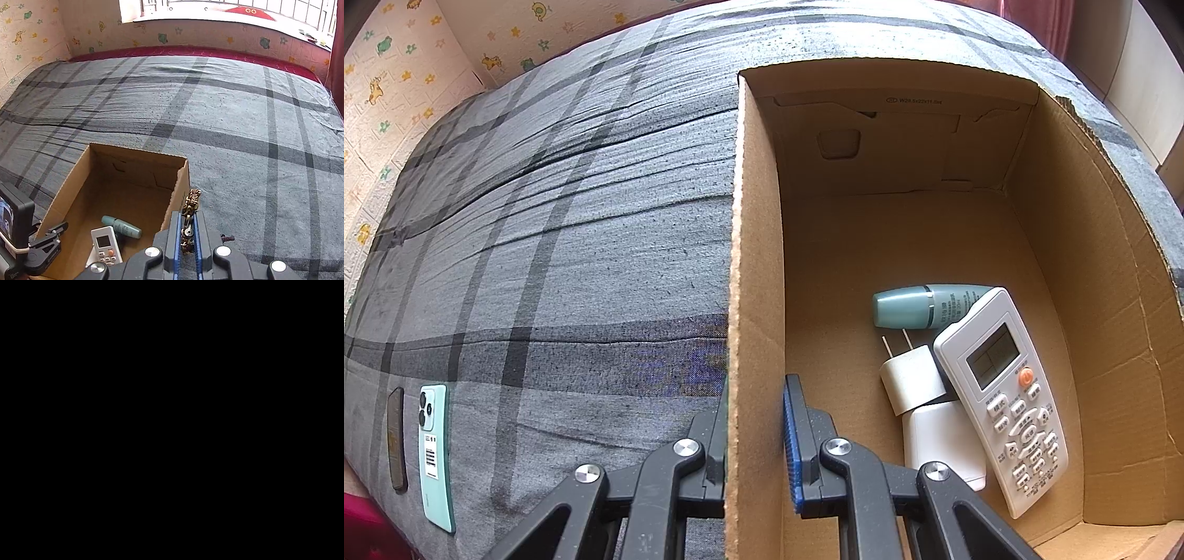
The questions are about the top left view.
Query: distance from camera to the cardboard box @ (120, 169)?
Result: 0.379 meters
Query: Quick one: depth of the beaded keychain @ (191, 201)?
Result: 0.131 meters
Query: Give me the depth of the surface at (194, 151).
Result: 0.442 meters
